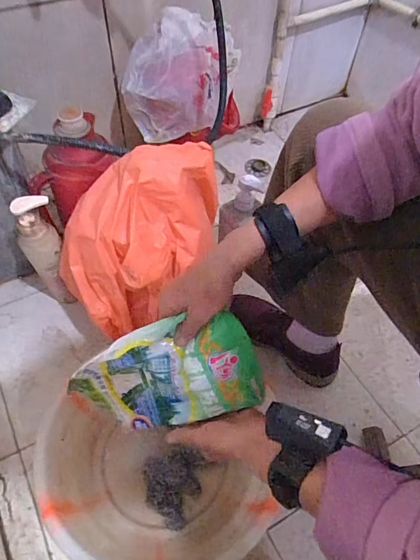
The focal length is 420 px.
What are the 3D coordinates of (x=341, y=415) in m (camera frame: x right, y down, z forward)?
(0.230, 0.238, 0.732)

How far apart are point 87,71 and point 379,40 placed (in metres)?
0.72

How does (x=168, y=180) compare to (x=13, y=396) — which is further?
(x=13, y=396)

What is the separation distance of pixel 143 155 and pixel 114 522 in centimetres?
52.5

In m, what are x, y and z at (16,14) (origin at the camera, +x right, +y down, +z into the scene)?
(-0.342, -0.467, 0.737)

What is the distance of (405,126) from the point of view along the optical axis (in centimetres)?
37.3

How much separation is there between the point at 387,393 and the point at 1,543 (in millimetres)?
659

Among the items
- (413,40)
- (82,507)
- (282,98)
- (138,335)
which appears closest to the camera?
(138,335)

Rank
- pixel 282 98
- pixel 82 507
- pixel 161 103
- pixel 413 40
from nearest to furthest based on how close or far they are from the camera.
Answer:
1. pixel 82 507
2. pixel 161 103
3. pixel 413 40
4. pixel 282 98

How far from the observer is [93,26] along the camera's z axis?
82.7cm

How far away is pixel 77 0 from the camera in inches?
30.00

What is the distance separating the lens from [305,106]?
47.91 inches

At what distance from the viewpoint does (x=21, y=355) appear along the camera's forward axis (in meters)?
0.77

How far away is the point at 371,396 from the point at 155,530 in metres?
0.42

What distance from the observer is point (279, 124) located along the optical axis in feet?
3.86

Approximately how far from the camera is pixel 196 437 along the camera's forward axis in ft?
1.51

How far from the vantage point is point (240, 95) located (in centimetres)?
115.6

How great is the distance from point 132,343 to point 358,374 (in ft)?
1.65

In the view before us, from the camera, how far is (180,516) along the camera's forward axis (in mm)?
614

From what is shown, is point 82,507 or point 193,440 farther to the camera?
point 82,507

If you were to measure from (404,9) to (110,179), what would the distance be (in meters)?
0.86

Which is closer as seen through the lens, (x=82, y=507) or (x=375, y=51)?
(x=82, y=507)

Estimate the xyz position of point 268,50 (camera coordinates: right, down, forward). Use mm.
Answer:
(150, -594, 1081)
